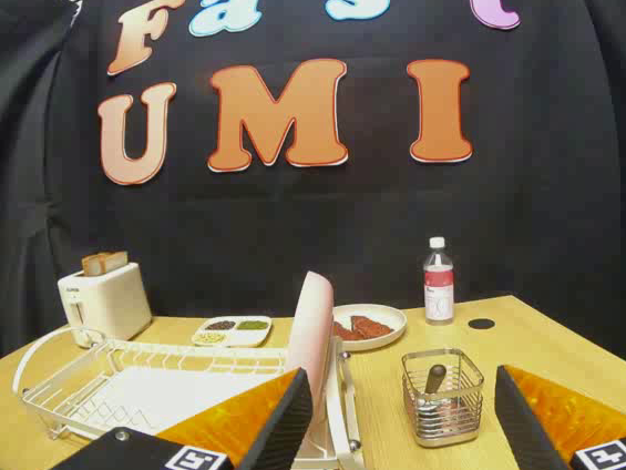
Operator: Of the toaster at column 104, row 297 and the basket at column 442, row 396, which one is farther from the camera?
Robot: I think the toaster.
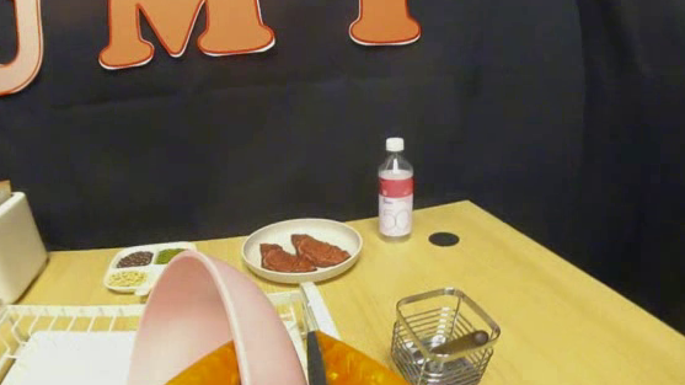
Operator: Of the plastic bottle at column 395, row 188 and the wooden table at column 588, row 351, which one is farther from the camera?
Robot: I think the plastic bottle.
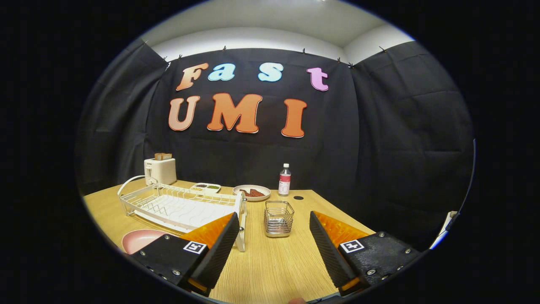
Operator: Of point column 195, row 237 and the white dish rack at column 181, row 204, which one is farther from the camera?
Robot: I think the white dish rack at column 181, row 204.
